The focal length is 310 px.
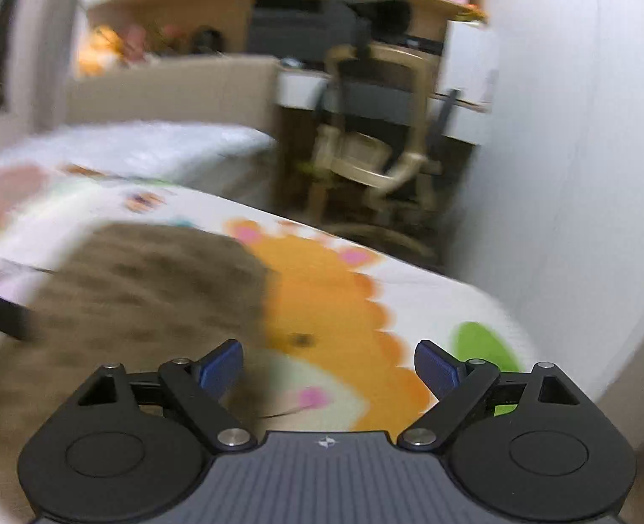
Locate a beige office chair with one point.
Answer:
(374, 152)

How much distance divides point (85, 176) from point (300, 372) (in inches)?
26.07

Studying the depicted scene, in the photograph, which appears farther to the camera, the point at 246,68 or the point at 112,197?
the point at 246,68

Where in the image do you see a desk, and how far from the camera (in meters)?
(305,84), 1.217 meters

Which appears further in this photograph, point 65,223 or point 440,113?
point 440,113

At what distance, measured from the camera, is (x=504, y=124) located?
3.162 ft

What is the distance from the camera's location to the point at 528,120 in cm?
78.0

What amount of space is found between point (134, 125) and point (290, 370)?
4.895ft

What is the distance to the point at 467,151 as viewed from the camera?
51.12 inches

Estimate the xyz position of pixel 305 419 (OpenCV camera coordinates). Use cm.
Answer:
(-1.1, 9.9, 18.3)

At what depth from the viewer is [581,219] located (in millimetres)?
514

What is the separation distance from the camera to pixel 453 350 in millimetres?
243

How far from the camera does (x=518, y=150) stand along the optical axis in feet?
2.788

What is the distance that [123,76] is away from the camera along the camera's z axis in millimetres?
1192

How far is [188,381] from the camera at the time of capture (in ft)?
0.249

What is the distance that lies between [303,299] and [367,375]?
9.2 cm

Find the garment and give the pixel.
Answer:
[145,288]

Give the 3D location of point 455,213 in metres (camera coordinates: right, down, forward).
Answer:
(0.647, -0.236, 1.438)

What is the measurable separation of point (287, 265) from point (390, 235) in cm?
112.0
